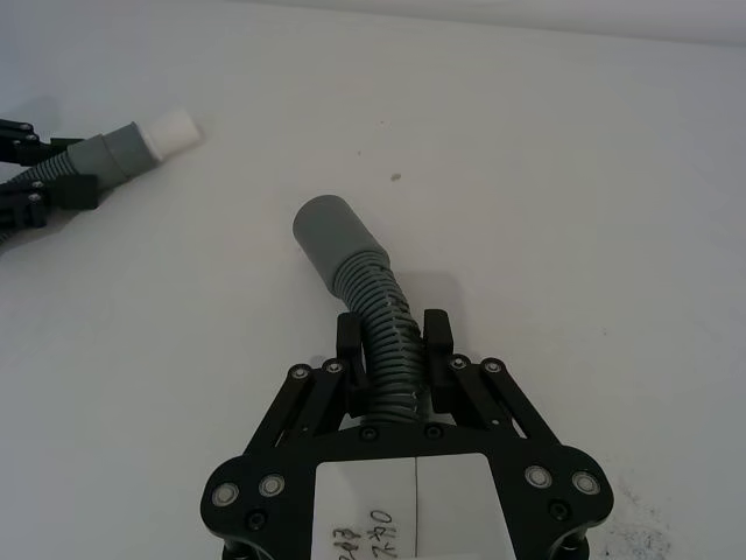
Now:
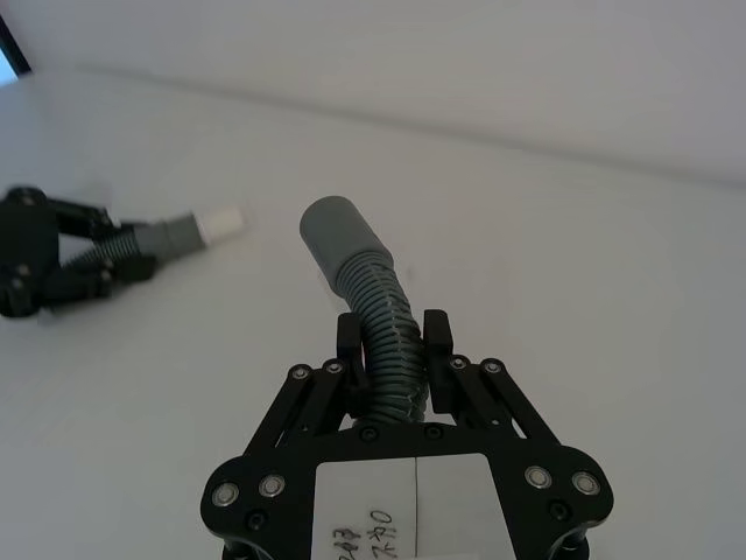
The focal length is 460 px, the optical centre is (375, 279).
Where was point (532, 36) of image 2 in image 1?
out of view
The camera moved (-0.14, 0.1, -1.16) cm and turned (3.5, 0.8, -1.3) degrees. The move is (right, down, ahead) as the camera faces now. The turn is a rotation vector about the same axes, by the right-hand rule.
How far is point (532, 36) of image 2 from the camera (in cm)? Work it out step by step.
Same point in image 1: out of view, so can't triangulate
Depth ≈ 37.2 cm
